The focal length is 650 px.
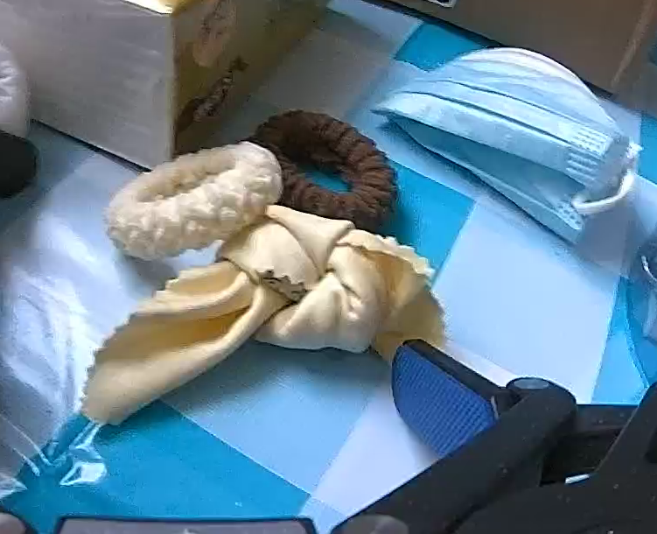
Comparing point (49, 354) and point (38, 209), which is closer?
point (49, 354)

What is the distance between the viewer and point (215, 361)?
0.147 metres

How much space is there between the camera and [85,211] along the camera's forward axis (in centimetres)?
18.0

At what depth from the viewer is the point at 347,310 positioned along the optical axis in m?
0.153

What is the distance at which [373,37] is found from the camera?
26.7cm

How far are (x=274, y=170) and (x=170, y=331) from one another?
0.158 feet

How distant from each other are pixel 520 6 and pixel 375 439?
0.197m

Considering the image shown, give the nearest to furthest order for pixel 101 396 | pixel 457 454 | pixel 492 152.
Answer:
pixel 457 454, pixel 101 396, pixel 492 152

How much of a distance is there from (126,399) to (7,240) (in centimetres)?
6.6

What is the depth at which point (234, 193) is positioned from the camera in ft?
0.511

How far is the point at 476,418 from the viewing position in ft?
0.361

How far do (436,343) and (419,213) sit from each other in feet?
0.169

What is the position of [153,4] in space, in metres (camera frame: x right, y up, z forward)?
(-0.043, 0.066, 0.151)

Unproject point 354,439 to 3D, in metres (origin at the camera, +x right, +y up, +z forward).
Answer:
(0.007, -0.041, 0.154)

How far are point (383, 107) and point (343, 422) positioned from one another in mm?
113

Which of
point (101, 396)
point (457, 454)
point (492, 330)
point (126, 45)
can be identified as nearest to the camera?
point (457, 454)

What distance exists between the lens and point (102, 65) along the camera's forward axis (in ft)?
0.552

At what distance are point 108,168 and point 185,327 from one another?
74mm

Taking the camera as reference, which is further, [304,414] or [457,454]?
[304,414]

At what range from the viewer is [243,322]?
0.150 meters

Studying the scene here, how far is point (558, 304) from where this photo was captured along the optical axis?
19.2 centimetres

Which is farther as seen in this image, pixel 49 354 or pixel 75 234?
pixel 75 234

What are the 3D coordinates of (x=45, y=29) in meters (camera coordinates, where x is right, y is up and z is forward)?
(-0.081, 0.069, 0.167)
